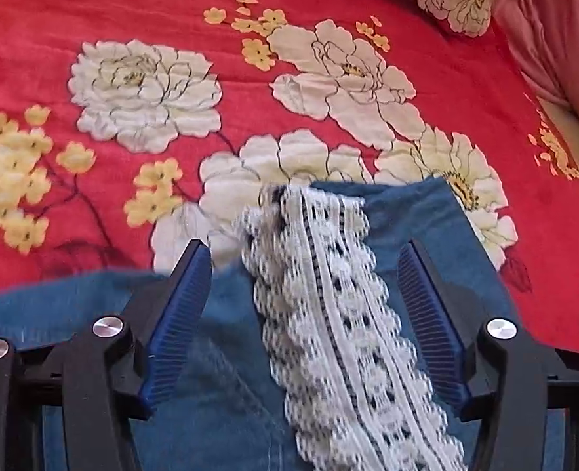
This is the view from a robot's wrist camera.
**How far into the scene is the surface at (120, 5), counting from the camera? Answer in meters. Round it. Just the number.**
0.28

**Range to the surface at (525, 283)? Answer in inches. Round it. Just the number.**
11

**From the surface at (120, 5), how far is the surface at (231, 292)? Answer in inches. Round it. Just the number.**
10

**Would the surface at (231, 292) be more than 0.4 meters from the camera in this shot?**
no

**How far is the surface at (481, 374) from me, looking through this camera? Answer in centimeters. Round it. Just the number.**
7

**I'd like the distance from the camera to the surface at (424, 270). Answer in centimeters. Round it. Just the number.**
10

